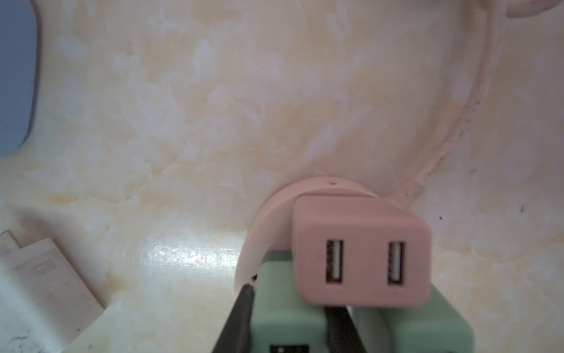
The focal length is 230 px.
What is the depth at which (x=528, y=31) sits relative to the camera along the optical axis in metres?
0.125

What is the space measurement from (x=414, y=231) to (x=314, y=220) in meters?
0.032

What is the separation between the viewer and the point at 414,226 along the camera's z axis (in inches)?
2.95

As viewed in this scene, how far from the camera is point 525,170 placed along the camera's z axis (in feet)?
0.451

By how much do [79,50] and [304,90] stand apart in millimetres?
130

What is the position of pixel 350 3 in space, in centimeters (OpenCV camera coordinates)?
(3.8, -9.0, 12.4)

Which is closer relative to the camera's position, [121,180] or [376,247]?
[376,247]

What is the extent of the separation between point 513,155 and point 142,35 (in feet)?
0.746

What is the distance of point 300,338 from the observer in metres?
0.076

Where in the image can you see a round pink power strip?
[272, 215]

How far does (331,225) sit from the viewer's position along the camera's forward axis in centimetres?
7.6

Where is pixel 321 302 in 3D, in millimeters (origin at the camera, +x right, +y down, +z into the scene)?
(13, 38, 76)

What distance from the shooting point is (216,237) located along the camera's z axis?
14.7 centimetres

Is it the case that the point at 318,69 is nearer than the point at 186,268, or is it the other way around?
the point at 318,69

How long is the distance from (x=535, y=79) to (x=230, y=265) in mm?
209

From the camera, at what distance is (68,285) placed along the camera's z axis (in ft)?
0.463

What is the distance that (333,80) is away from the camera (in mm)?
131

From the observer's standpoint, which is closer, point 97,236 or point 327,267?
point 327,267

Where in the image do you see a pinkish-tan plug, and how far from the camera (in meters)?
[362, 255], 0.075 meters
